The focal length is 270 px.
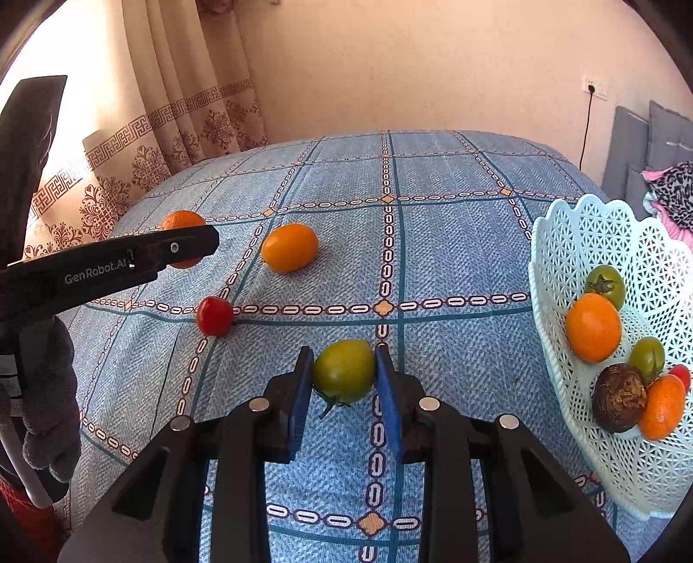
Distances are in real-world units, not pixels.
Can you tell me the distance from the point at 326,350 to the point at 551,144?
134.1 centimetres

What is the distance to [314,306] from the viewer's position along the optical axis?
0.179 meters

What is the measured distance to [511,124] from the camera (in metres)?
0.802

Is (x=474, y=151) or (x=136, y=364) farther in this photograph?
(x=474, y=151)

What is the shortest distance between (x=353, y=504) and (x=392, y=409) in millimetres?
66

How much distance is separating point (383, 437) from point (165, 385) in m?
0.150

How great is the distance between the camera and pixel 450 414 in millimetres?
69

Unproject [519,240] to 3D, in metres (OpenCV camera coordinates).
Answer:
(0.146, -0.038, 0.185)

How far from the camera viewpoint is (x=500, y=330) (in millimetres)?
140

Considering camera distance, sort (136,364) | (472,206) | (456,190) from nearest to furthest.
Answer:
(136,364) < (472,206) < (456,190)

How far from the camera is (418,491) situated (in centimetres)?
9.4

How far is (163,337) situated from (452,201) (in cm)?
28.7

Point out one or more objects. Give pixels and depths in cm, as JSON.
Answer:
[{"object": "basket", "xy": [562, 242], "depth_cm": 12.7}, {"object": "blue bedspread", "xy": [454, 242], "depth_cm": 19.6}, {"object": "green tomato", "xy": [344, 370], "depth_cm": 10.7}]

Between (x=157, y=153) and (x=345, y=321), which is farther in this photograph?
(x=157, y=153)

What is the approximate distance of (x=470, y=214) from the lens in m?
0.215

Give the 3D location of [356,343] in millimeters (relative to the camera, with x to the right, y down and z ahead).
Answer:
(5, 26, 117)

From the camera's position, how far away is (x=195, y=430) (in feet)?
0.209

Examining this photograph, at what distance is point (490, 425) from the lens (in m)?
0.067
